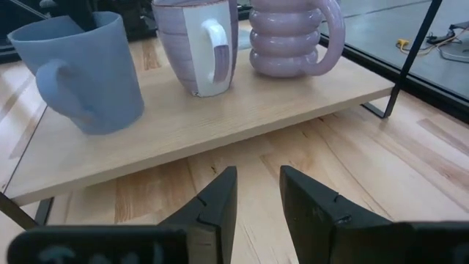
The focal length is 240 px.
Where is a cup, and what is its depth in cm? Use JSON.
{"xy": [196, 22], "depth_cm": 21.5}
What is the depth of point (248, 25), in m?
0.645
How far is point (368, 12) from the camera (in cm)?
337.2
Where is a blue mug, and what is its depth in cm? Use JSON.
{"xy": [78, 61], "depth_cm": 18.9}
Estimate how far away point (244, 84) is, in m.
0.301
